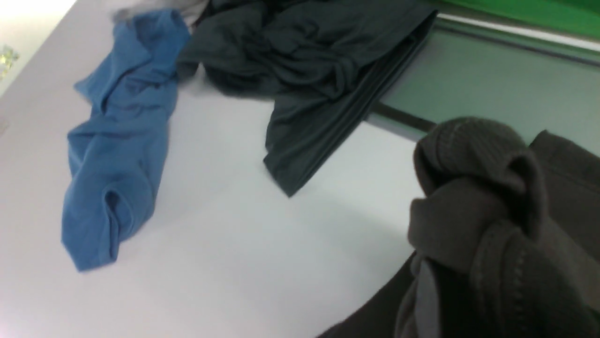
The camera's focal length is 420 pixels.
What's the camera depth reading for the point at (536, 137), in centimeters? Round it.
29cm
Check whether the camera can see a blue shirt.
Yep
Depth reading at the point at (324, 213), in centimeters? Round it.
36cm
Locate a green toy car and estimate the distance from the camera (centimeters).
There isn't a green toy car in this view.
